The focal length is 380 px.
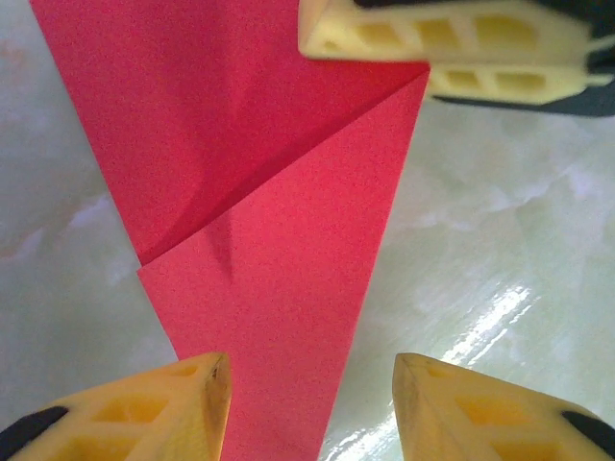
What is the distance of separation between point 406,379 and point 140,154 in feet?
0.34

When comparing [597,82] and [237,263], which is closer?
[597,82]

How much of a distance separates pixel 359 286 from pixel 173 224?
6.4cm

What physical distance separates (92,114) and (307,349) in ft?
0.34

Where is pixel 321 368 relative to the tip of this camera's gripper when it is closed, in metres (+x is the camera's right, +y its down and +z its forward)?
(0.003, 0.015, 0.027)

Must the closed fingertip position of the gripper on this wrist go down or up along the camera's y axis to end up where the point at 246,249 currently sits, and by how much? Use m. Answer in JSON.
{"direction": "up", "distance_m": 0.024}

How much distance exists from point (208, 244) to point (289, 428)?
0.07 meters

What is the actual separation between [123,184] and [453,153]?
0.366ft

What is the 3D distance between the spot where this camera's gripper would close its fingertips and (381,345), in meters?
0.04

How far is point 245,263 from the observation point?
122 millimetres

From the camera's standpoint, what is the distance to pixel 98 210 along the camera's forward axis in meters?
0.12

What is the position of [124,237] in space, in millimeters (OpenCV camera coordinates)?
(-60, 2, 123)

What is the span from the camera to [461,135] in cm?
13.0

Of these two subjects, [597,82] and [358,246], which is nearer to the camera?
[597,82]

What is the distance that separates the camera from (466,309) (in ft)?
0.41

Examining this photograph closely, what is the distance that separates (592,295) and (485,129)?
6.8cm

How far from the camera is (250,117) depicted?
12.2 cm

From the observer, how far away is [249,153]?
123 millimetres

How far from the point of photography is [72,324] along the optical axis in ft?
0.39

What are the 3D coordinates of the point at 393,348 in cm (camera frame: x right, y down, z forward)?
(2.8, 3.9, 12.4)

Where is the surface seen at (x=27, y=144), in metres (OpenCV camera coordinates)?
(-0.093, -0.028, 0.124)

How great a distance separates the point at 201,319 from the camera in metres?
0.12

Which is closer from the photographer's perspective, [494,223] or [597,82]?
[597,82]

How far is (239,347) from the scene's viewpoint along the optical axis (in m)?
0.12

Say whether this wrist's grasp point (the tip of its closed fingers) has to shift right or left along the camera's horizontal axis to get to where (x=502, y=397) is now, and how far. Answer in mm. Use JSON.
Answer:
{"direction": "right", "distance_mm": 35}
